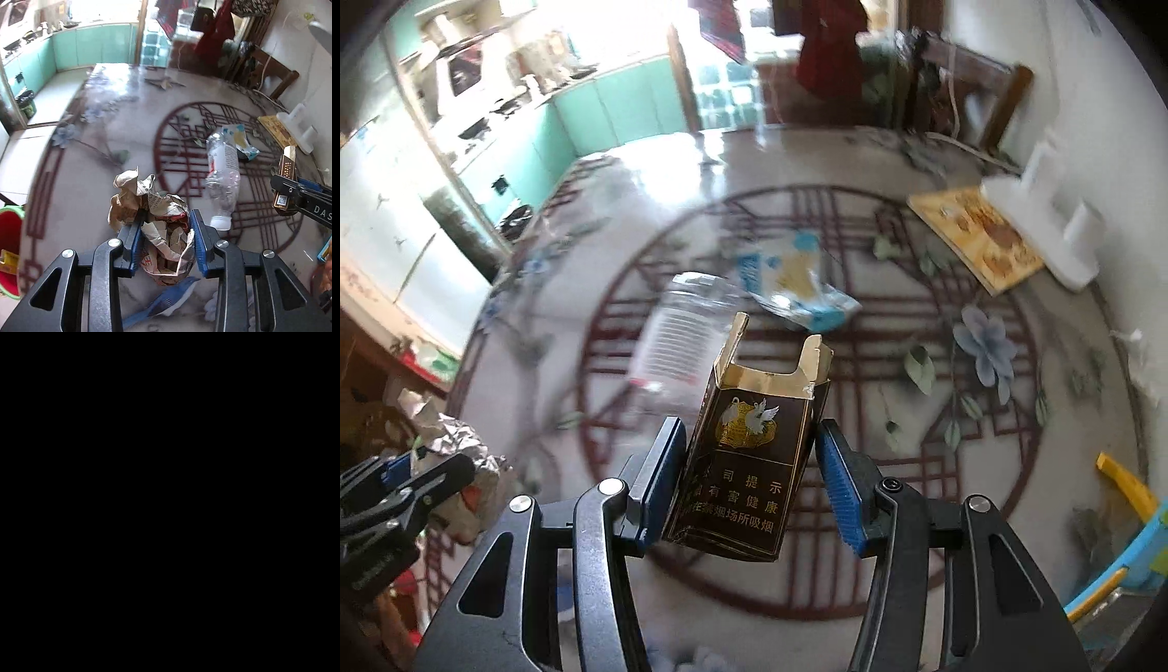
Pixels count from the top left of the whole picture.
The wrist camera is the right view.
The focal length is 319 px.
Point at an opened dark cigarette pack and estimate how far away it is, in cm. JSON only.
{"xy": [749, 456], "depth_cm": 10.6}
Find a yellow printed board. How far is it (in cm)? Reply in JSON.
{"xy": [983, 238], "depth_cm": 27.9}
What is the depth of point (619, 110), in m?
1.873
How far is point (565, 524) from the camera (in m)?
0.061
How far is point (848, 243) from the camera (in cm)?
30.0
